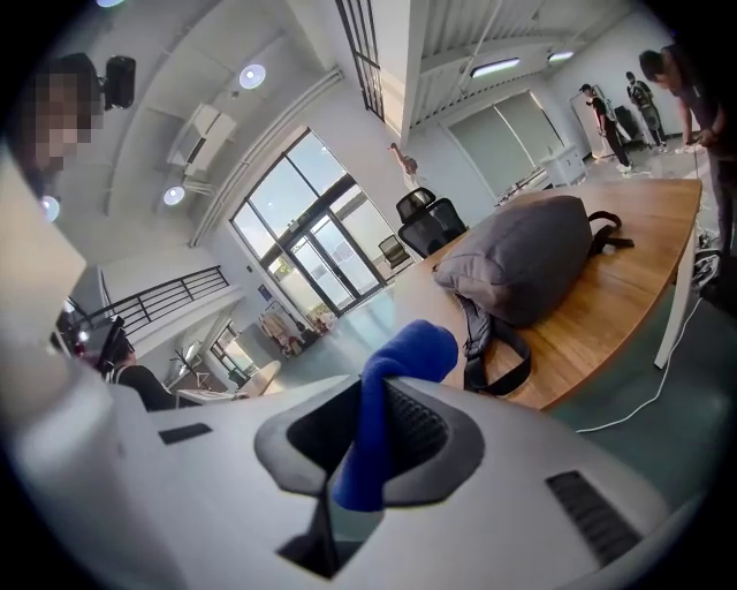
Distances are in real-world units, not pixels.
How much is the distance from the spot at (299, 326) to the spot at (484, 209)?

Approx. 5.51 meters.

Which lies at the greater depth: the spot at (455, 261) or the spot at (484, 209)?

The spot at (484, 209).

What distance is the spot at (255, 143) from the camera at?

Approx. 2.95 meters.

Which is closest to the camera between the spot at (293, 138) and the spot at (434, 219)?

The spot at (434, 219).

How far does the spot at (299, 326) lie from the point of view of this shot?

Approx. 4.72 meters.

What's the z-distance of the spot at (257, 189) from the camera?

Approx. 4.10 meters.

